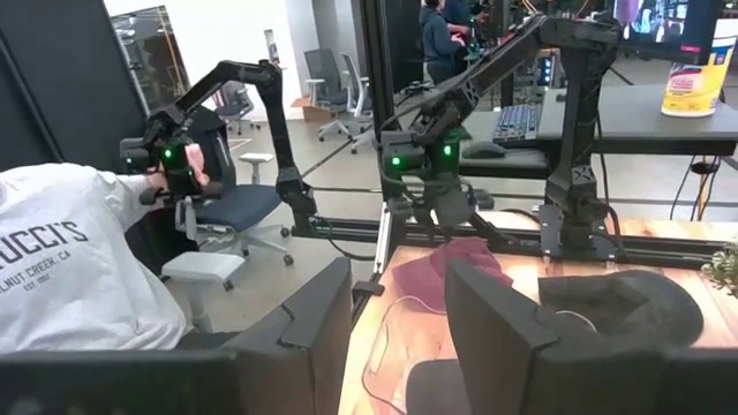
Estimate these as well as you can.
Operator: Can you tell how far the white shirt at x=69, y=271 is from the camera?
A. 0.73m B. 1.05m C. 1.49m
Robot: A
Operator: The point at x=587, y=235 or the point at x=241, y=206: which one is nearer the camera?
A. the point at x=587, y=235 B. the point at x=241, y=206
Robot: A
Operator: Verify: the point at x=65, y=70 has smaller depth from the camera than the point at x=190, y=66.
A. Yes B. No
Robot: A
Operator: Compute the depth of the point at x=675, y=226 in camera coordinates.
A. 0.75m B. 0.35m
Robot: A
